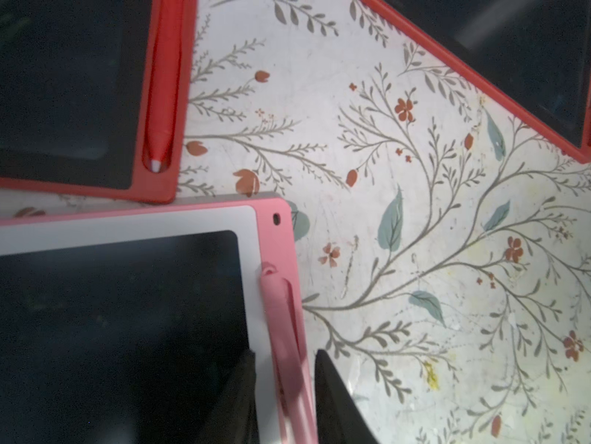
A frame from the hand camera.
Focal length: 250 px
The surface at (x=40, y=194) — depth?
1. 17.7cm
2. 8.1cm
2.
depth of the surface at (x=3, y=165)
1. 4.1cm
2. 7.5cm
2.
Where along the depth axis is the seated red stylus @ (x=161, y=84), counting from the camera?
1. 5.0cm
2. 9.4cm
2.
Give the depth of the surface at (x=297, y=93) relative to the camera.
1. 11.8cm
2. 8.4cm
1.
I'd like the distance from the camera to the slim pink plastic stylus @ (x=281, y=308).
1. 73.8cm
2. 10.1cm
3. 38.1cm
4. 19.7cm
2.
